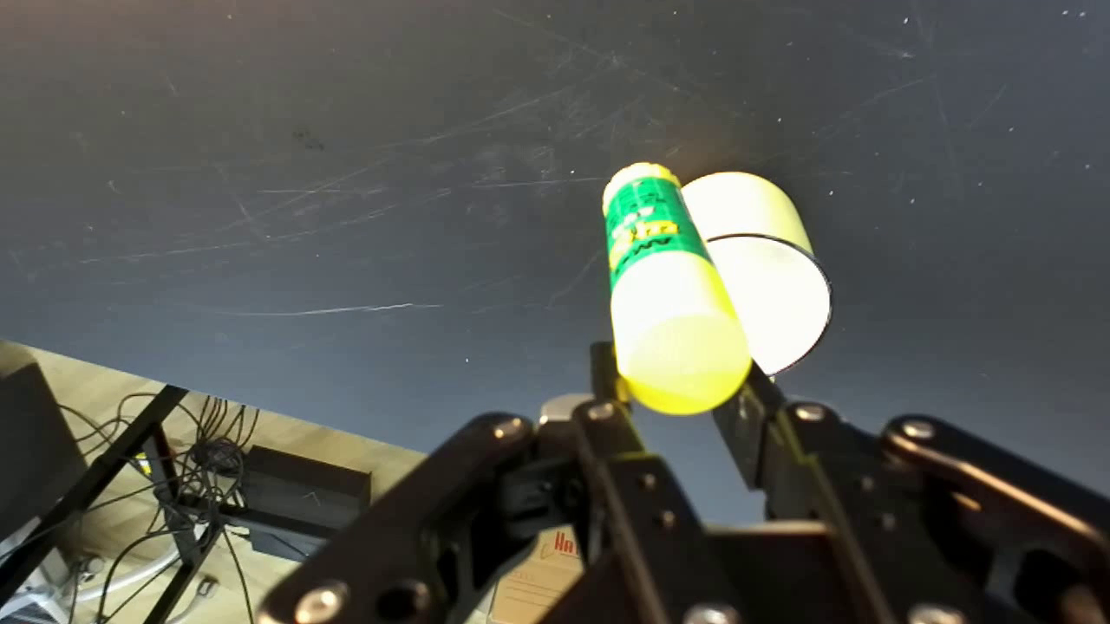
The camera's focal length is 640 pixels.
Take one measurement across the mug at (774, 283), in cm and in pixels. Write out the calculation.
Real span ≈ 11.1 cm
Opposite edges: (727, 173), (806, 355)
Span in the image = √((806 - 727)² + (355 - 173)²) = 198 px
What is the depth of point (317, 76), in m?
0.377
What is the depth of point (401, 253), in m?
0.447
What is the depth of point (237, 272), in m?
0.480
